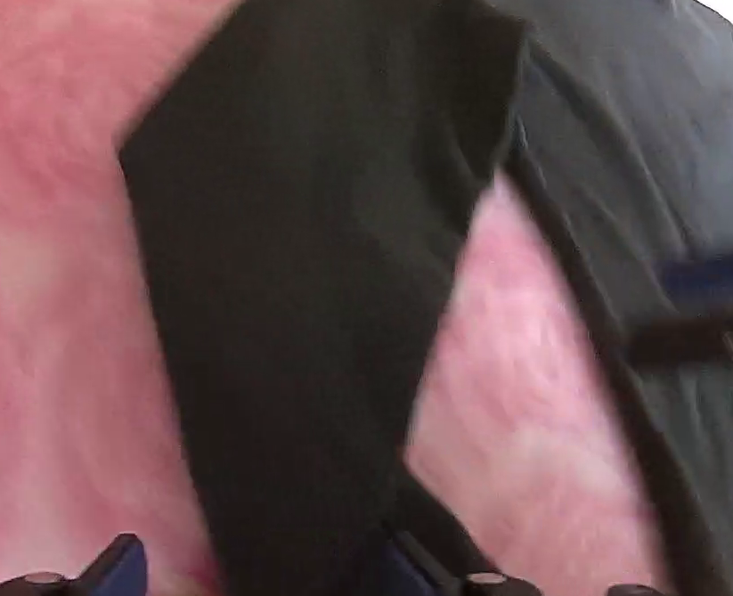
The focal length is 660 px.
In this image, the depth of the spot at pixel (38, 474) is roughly one hundred seventy-nine millimetres.
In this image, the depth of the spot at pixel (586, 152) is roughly three hundred seventy-nine millimetres.
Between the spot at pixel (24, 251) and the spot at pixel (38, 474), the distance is seventy-five millimetres.
